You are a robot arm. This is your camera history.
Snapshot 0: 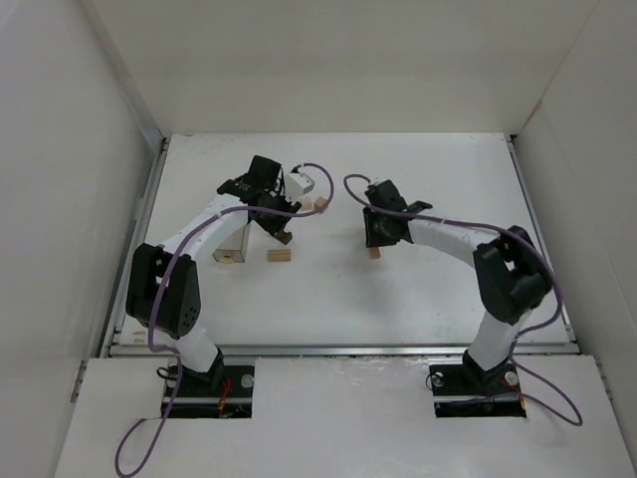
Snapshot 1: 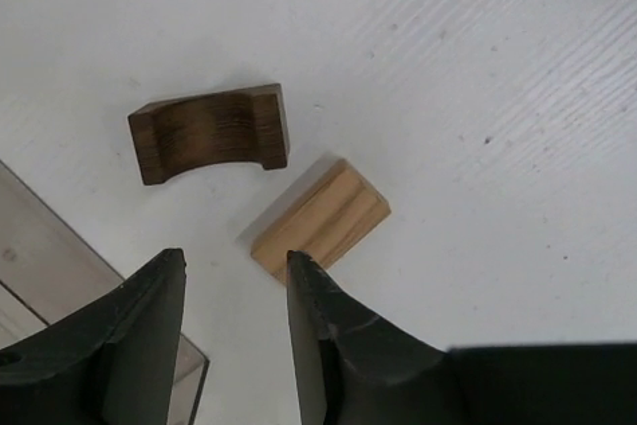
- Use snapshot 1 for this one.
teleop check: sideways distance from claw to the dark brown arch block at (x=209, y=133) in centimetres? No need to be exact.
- Roughly 1 cm left for the dark brown arch block at (x=209, y=133).
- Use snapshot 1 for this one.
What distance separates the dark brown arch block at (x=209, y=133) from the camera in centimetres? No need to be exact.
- That's 22 cm.
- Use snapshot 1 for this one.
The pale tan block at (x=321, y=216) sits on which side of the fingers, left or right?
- I'd say right.
